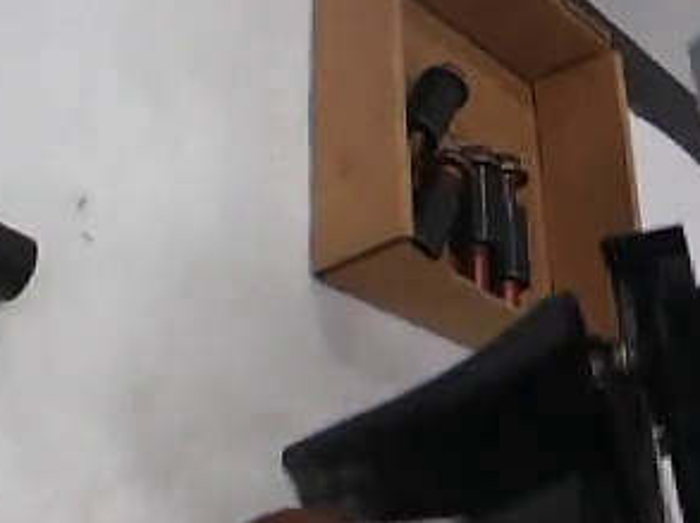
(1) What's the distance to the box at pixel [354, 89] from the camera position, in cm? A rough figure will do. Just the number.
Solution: 40
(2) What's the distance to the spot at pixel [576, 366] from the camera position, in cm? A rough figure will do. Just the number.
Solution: 24
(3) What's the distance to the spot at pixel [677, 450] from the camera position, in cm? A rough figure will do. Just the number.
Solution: 20
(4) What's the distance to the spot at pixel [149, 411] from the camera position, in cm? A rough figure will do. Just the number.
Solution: 31
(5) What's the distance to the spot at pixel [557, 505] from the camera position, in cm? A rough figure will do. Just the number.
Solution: 19
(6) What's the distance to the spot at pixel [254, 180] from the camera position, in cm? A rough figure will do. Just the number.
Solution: 38
